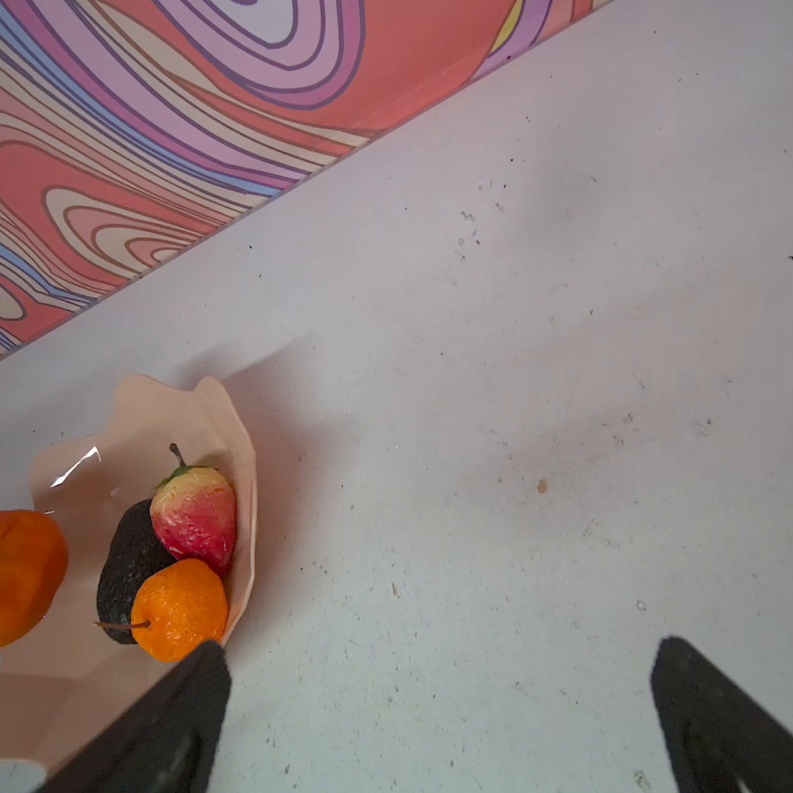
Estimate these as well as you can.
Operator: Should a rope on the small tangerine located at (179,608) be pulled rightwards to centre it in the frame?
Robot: Yes
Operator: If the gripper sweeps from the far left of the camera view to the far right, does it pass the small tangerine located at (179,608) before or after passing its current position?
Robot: Before
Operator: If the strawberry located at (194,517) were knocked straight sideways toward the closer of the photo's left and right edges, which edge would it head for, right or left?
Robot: Left
